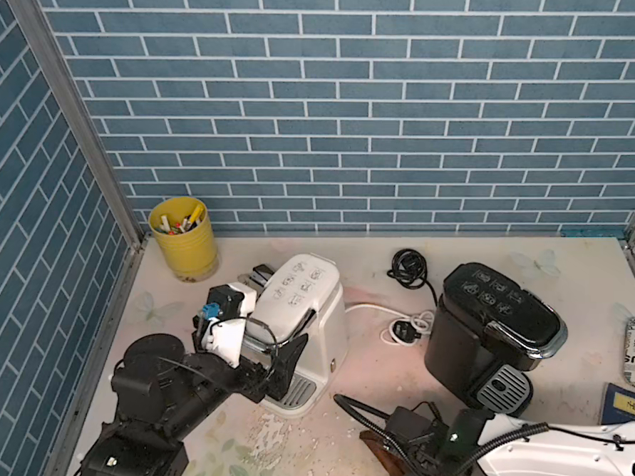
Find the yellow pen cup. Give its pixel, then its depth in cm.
(183, 230), 103.9 cm
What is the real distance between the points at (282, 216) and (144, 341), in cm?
74.3
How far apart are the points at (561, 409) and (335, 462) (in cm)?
42.1
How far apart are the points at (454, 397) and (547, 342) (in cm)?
25.5
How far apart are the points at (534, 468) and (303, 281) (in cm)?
44.7
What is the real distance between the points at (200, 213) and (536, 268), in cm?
74.0
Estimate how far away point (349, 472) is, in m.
0.883
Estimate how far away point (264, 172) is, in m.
1.129
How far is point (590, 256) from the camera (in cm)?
121.0
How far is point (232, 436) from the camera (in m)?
0.920
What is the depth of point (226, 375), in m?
0.598
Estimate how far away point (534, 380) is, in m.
0.985
